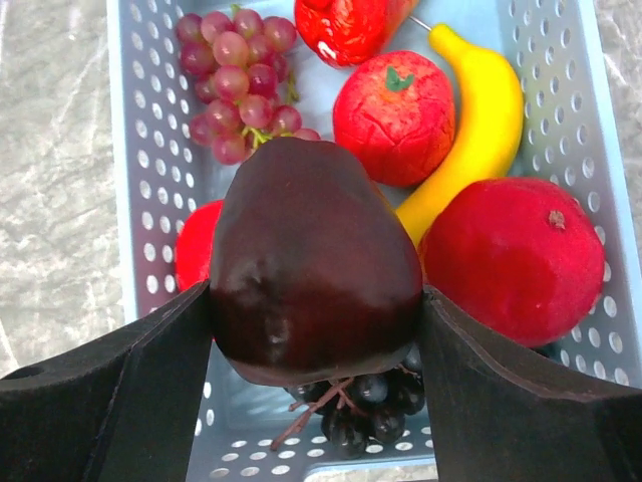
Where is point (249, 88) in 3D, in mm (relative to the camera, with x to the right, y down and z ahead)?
(-39, -82, 235)

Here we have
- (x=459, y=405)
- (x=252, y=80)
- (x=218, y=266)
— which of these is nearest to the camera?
(x=459, y=405)

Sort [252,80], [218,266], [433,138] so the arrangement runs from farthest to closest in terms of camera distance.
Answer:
[252,80] > [433,138] > [218,266]

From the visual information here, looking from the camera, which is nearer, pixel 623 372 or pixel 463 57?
pixel 623 372

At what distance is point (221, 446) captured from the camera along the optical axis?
0.228m

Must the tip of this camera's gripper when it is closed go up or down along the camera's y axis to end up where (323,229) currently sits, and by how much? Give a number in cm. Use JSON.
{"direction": "up", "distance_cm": 2.1}

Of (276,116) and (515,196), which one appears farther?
(276,116)

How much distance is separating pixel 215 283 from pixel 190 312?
13 millimetres

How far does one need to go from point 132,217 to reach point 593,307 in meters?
0.208

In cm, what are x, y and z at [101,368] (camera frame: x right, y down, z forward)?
(-3.8, 2.2, 7.7)

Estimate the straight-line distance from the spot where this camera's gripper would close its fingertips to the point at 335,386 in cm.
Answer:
9.2

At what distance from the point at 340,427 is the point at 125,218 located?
13.9 cm

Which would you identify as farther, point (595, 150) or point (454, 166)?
point (454, 166)

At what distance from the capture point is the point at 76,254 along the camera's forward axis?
28.3cm

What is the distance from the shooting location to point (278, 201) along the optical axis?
0.411 feet

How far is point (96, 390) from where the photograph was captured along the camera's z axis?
0.071m

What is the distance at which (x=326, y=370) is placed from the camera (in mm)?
119

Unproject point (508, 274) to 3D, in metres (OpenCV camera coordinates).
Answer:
(0.071, 0.013, 0.164)

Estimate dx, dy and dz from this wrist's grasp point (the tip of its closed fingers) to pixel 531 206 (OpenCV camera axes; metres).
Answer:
(0.083, -0.031, 0.016)

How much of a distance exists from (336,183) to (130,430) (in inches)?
3.22

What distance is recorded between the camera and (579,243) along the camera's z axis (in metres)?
0.161

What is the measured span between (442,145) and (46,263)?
25.6 cm

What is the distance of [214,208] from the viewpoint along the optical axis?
215 millimetres

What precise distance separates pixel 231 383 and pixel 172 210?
10.8 cm

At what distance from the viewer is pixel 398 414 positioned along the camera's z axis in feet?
0.684

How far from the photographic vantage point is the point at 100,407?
72 millimetres

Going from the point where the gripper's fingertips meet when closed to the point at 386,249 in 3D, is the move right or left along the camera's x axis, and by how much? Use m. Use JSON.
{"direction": "right", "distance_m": 0.021}
